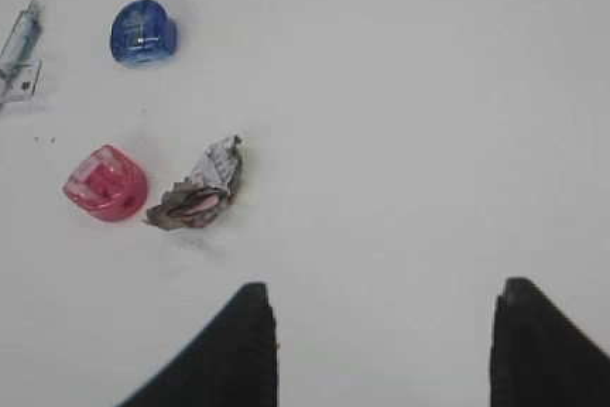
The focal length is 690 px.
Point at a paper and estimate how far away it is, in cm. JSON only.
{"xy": [196, 199], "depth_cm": 36.0}
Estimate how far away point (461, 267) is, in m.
0.344
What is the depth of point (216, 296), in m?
0.358
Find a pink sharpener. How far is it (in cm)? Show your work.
Pixel: (106, 185)
Endpoints: (81, 162), (135, 209)
Apparent size = sqrt((135 - 81)^2 + (209 - 162)^2) = 72 px
True size: about 4.1 cm
Depth = focal length * true size / apparent size = 690 * 4.1 / 72 = 39.3 cm
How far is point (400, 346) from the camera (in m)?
0.332
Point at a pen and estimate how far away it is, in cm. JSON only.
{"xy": [24, 34], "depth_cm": 45.5}
